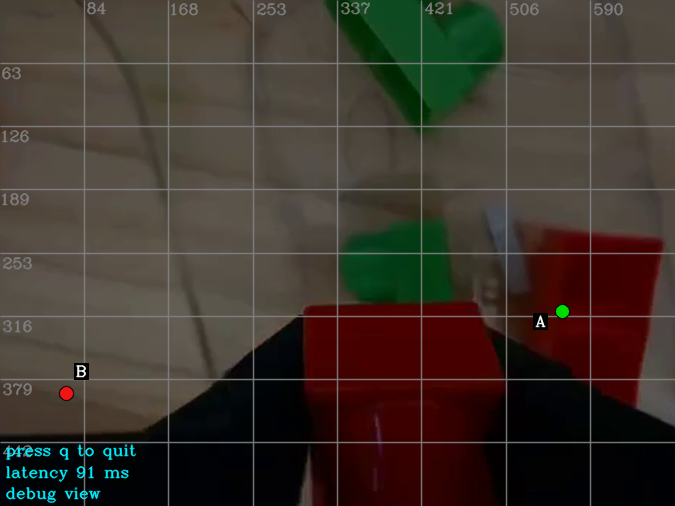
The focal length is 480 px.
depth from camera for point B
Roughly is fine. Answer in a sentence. The z-distance from the camera to point B is 230 millimeters.
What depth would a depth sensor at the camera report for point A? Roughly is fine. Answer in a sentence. The distance from the camera to point A comes out to 161 millimeters.
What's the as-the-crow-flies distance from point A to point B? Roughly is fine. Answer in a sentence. Taking depth into account, point A and point B are 224 millimeters apart.
